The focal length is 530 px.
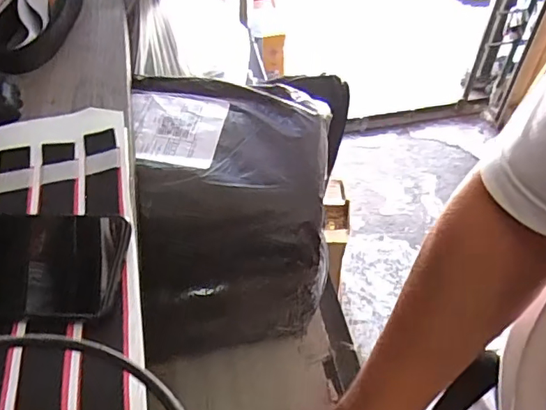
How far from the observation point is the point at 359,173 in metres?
1.865

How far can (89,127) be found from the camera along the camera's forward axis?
1.364 feet

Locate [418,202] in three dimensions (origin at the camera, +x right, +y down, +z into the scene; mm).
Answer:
(480, -8, 1805)

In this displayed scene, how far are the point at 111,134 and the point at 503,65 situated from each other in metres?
1.891

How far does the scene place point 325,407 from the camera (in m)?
0.582

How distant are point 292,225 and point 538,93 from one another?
168.9cm

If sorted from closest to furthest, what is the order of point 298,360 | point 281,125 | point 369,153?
point 281,125 < point 298,360 < point 369,153

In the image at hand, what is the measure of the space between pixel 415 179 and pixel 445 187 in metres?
0.102

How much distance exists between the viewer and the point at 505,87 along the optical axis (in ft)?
6.292

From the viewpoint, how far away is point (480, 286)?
1.279 feet

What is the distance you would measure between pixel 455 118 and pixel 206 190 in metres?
1.747

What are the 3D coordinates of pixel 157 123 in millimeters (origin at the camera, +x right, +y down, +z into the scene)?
(-108, -76, 487)

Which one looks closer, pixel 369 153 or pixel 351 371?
pixel 351 371

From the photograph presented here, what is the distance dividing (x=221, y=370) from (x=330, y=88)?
1.399 ft

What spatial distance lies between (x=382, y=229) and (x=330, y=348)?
3.786 feet

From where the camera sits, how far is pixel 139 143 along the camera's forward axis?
0.466 metres

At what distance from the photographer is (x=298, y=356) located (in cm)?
62.0

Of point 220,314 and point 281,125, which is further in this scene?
point 220,314

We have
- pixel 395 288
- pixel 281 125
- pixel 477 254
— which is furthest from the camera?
pixel 395 288

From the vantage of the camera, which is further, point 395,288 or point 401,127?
point 401,127

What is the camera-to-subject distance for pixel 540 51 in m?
1.743

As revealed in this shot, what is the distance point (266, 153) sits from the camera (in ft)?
1.532

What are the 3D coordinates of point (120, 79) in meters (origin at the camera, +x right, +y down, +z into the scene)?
(-0.141, -0.116, 0.479)
